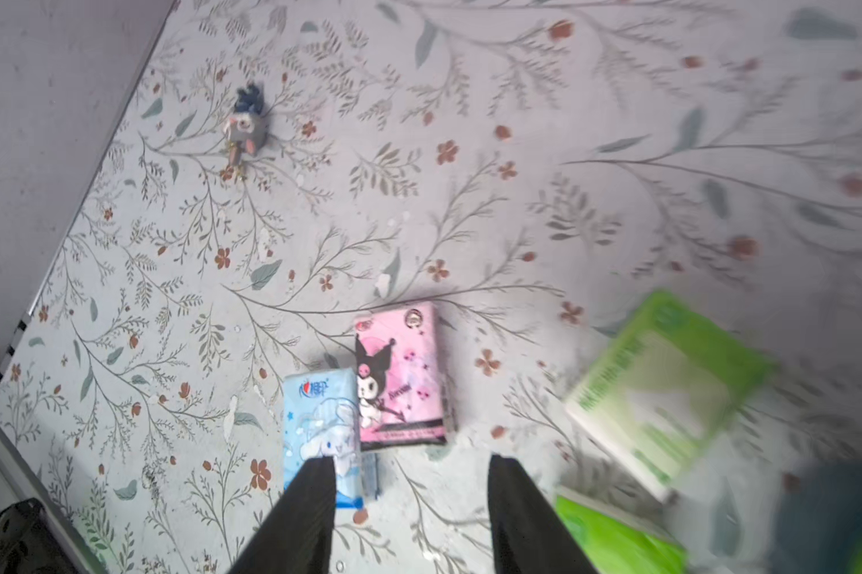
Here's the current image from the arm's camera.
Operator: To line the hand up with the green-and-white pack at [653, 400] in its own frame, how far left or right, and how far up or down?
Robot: 10.8 cm to the right, 4.0 cm down
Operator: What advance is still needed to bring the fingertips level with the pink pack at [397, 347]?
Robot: 11.7 cm
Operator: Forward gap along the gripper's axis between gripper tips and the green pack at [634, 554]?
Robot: 3.2 cm
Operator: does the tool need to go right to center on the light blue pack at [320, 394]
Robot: no
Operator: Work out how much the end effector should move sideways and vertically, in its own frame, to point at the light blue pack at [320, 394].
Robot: 5.6 cm to the left, 8.6 cm down
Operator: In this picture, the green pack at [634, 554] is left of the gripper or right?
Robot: right
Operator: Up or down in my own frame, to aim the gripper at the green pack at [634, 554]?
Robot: down
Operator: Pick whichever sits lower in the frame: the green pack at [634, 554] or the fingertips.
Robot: the green pack at [634, 554]
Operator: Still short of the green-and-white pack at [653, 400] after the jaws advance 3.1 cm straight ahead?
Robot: yes
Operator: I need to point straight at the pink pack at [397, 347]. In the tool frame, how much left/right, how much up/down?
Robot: 0.8 cm to the left, 5.2 cm down
